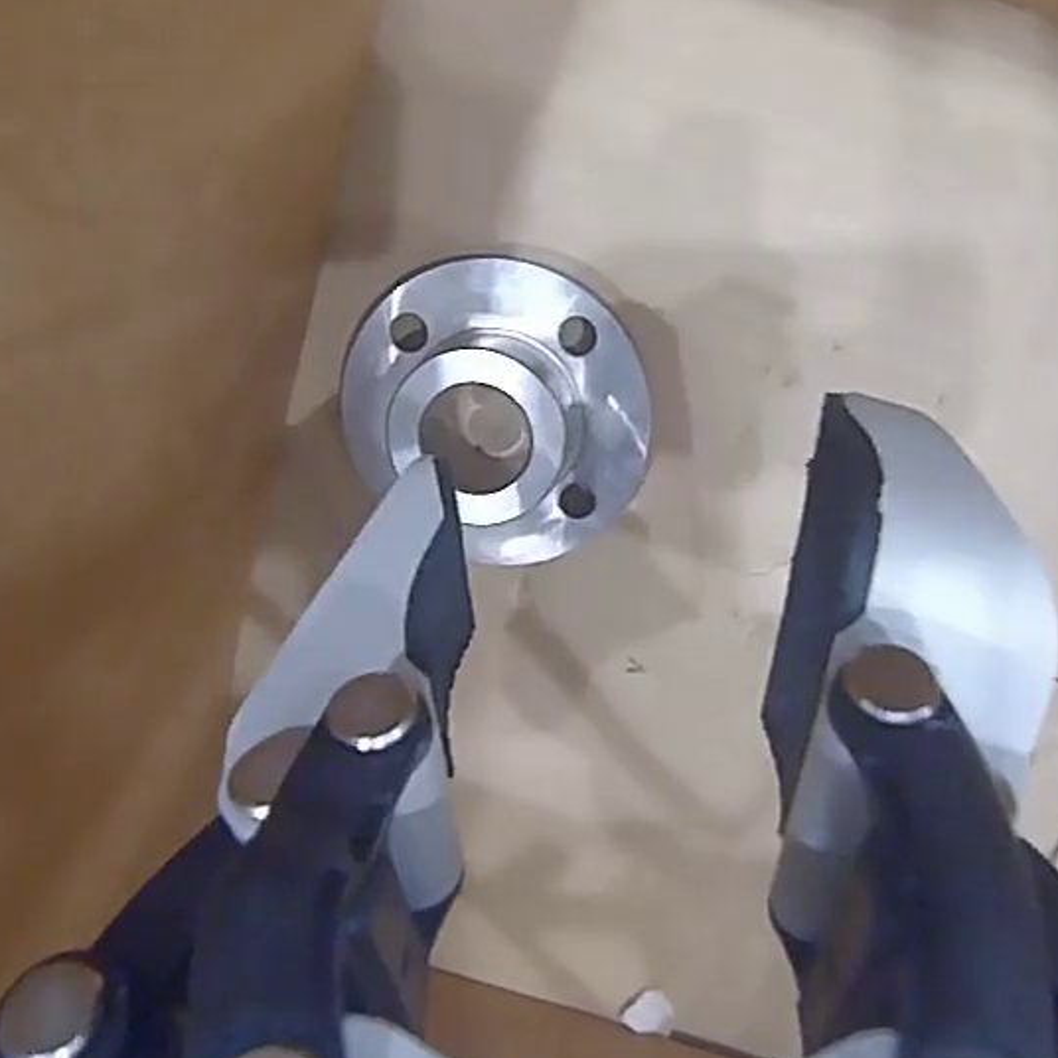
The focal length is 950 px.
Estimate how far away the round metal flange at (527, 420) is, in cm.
16.6
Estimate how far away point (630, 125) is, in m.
0.16
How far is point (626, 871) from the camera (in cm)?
20.3
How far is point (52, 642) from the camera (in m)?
0.12
